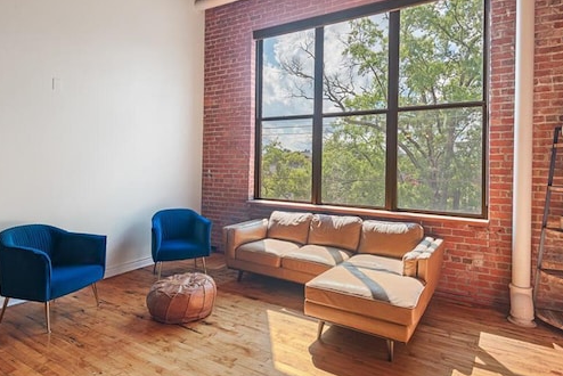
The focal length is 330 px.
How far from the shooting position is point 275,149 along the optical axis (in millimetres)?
4664

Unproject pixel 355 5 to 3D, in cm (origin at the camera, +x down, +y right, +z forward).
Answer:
(-215, 86, 377)

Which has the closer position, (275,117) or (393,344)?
(393,344)

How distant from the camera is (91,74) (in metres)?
3.61

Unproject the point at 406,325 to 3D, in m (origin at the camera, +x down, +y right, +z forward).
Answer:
(0.89, 0.82, 2.24)

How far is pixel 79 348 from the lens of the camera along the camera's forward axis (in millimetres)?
2496

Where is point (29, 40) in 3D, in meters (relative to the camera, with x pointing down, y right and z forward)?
(-1.39, -2.36, 3.09)

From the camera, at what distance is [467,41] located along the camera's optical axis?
3.29 metres

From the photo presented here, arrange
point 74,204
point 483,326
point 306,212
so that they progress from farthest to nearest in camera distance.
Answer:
point 306,212 → point 74,204 → point 483,326

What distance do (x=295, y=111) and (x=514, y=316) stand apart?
320 centimetres

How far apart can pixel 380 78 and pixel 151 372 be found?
11.5ft

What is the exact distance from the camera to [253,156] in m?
4.76

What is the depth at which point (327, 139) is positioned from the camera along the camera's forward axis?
4.21 meters

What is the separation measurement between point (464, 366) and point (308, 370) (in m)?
1.04

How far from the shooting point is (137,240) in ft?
14.1

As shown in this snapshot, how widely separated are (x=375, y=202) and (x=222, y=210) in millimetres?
2230

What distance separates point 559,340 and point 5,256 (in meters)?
4.35

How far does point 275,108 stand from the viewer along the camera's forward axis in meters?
4.65

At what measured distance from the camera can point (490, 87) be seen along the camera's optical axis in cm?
310

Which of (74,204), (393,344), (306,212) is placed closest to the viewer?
(393,344)

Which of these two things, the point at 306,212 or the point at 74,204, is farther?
the point at 306,212

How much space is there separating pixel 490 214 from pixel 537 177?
512mm

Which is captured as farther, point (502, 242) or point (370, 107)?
point (370, 107)
